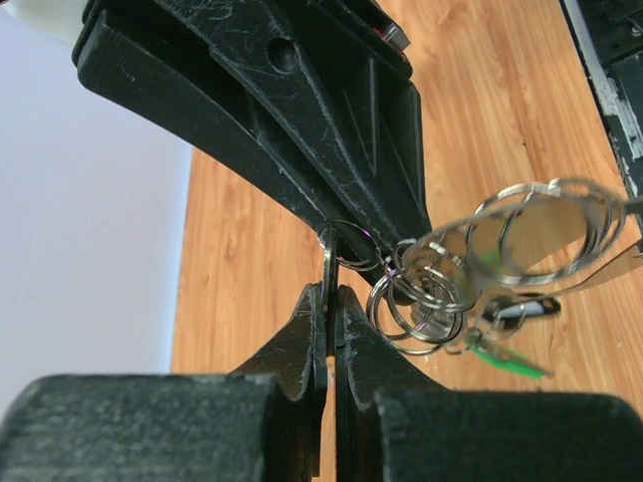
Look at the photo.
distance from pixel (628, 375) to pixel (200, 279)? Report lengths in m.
Around 0.636 meters.
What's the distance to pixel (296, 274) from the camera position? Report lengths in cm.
Around 61.0 centimeters.
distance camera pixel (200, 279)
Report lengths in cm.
Around 77.3 centimeters.
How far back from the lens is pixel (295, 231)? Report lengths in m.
Around 0.638 meters.
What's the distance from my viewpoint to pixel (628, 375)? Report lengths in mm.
Around 327 millimeters.
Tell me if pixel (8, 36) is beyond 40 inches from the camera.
No.
